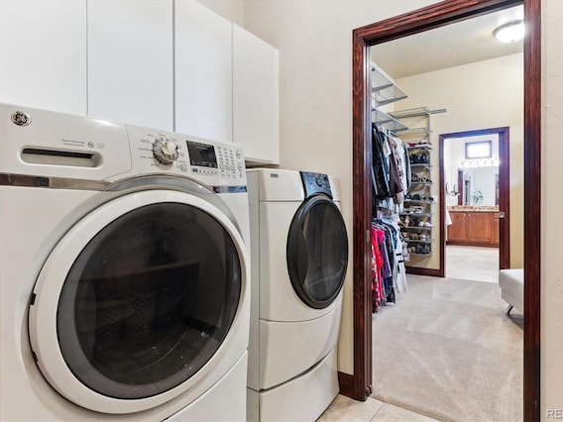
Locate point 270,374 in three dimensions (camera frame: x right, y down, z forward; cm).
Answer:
(-5, 68, 131)

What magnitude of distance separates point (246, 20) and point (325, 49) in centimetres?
72

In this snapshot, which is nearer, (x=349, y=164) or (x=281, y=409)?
(x=281, y=409)

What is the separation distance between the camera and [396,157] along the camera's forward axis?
124 inches

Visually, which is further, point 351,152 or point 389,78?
point 389,78

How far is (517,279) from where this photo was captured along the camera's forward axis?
2.45 meters

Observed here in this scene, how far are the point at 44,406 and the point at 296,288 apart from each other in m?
0.89

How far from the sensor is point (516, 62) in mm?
3824

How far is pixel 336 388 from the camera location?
1.66 meters

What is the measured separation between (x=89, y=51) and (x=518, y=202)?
182 inches

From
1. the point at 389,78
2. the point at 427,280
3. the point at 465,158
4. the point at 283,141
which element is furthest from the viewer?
the point at 465,158

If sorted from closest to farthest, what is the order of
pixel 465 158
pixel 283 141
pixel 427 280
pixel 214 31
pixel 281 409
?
pixel 281 409, pixel 214 31, pixel 283 141, pixel 427 280, pixel 465 158

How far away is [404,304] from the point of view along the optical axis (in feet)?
10.3

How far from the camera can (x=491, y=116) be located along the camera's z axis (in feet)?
13.2

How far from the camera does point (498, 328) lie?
2507mm

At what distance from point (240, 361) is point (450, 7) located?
172 cm

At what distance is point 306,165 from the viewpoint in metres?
1.86

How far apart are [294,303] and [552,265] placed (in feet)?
3.46

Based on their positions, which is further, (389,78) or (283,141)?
(389,78)

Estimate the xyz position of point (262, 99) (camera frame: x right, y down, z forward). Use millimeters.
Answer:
(-111, -656, 1857)

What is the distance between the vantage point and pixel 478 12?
1379mm

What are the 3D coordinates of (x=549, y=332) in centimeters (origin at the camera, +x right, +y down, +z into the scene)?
(108, 49, 123)

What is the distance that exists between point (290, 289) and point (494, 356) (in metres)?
1.68
